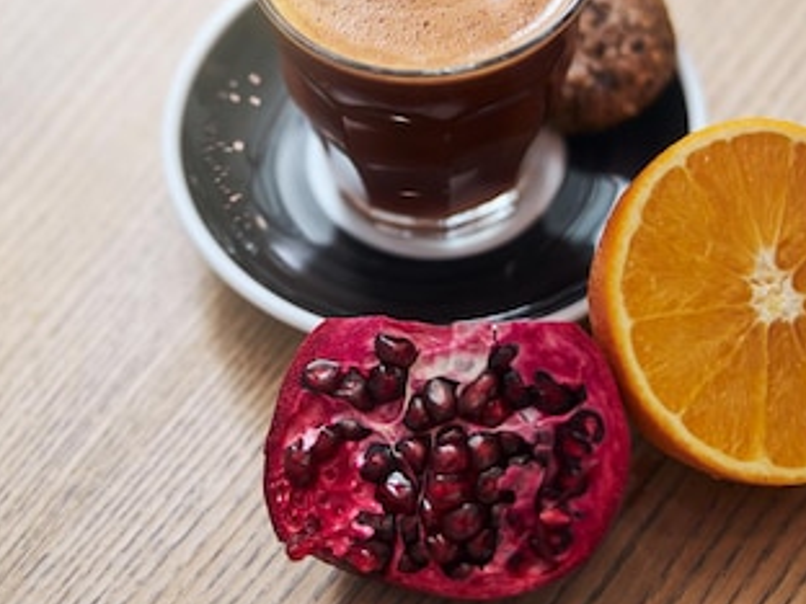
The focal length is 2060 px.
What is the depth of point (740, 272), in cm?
42.5
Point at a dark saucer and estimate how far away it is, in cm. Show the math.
Position in the image: (324, 259)
Endpoints: (169, 166), (598, 233)
Apparent size = sqrt((598 - 169)**2 + (233 - 166)**2) = 434 px
True size ~ 10.1 cm
Distance from the camera = focal length * true size / apparent size = 2060 * 10.1 / 434 = 47.9 cm
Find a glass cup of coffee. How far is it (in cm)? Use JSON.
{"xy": [427, 21], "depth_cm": 44.9}
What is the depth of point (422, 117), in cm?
45.1
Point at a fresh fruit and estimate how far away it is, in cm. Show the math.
Position in the image: (448, 453)
Endpoints: (267, 450), (629, 455)
Apparent size = sqrt((629 - 267)**2 + (455 - 450)**2) = 362 px
True size ~ 7.3 cm
Distance from the camera = focal length * true size / apparent size = 2060 * 7.3 / 362 = 41.5 cm
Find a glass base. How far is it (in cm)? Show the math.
Position in the image: (443, 228)
Endpoints: (326, 212), (554, 197)
Apparent size = sqrt((554 - 326)**2 + (212 - 197)**2) = 228 px
True size ~ 5.4 cm
Distance from the camera = focal length * true size / apparent size = 2060 * 5.4 / 228 = 48.8 cm
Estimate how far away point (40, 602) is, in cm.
43.3
